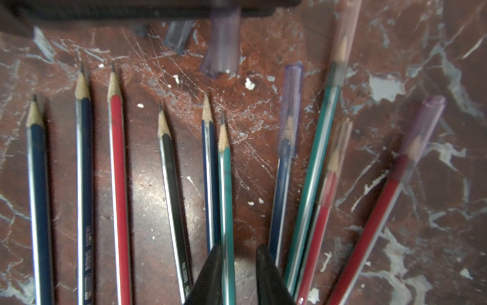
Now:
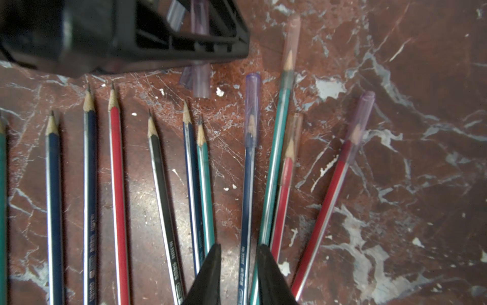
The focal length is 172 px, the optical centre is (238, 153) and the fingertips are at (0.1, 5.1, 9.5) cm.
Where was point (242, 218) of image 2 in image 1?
[269, 240]
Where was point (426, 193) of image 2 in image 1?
[483, 220]
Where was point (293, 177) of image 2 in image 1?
[335, 196]
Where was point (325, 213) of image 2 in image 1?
[369, 239]
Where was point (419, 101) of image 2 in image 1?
out of view
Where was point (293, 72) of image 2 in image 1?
[346, 65]
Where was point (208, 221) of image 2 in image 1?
[228, 240]
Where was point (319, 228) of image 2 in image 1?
[361, 256]
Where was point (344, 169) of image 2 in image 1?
[397, 190]
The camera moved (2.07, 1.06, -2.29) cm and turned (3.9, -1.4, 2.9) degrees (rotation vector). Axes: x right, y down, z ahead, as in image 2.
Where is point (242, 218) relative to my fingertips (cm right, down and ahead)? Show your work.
Same point in image 1: (269, 240)
Lens distortion: small
With the camera's turn undone = (269, 240) rotated by (-3.9, 1.4, -2.9) degrees = (279, 254)
Parallax in x = 279 - 242 = 37 px
Pixels from centre = 279 - 238 = 41 px
Depth = (focal length × move right - pixels from centre × move ahead) / parallax = (172 × 2.07 - 41 × (-2.29)) / 37 = (356.04 - (-93.89)) / 37 = 449.93 / 37 = 12.2 cm
Right of the camera ≈ 0.3 cm
Down from the camera ≈ 4.3 cm
From the fingertips = (right, down, depth) - fingertips = (0.3, 4.3, 12.2) - (0.1, 5.1, 9.5) = (0.2, -0.8, 2.7) cm
If I closed now, would that point be between the fingertips? no
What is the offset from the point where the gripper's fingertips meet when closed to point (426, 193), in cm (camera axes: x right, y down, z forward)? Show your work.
Same point in image 1: (483, 220)
Lens distortion: small
With the camera's turn undone = (483, 220) rotated by (-3.9, 1.4, -2.9) degrees = (507, 223)
Parallax in x = 507 - 426 = 81 px
Pixels from centre = 507 - 238 = 269 px
Depth = (focal length × move right - pixels from centre × move ahead) / parallax = (172 × 2.07 - 269 × (-2.29)) / 81 = (356.04 - (-616.01)) / 81 = 972.05 / 81 = 12.0 cm
Right of the camera ≈ 13.2 cm
Down from the camera ≈ 2.6 cm
From the fingertips = (right, down, depth) - fingertips = (13.2, 2.6, 12.0) - (0.1, 5.1, 9.5) = (13.1, -2.5, 2.5) cm
If I closed now, would that point be between the fingertips? no
